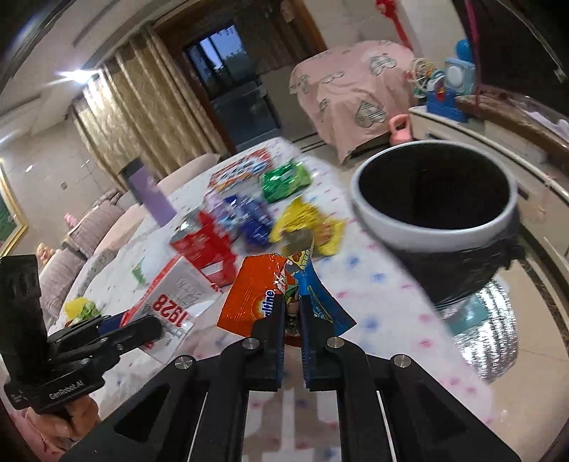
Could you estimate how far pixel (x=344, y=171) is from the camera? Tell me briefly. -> Roughly 135.3 centimetres.
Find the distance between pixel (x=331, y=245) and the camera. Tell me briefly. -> Estimated at 21.7 centimetres.
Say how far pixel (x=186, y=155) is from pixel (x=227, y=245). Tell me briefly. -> I'd say 234.1 centimetres.
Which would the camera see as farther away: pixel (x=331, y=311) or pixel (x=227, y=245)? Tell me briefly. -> Pixel (x=227, y=245) is deeper.
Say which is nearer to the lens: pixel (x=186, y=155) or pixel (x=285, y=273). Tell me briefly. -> Pixel (x=285, y=273), by the look of it.
